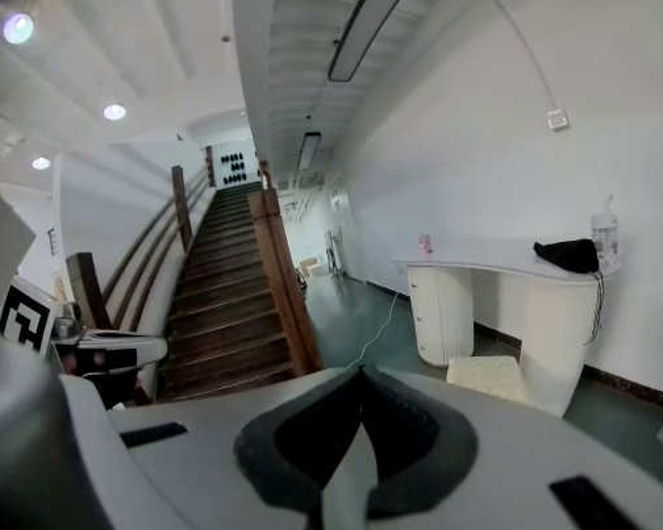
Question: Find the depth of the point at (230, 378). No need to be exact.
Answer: about 52 in

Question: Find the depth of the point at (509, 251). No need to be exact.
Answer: about 26 in

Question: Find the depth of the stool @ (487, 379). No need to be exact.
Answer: about 18 in

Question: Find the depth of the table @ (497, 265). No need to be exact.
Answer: about 22 in

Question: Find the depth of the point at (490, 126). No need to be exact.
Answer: about 31 in

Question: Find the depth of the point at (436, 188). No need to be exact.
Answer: about 53 in

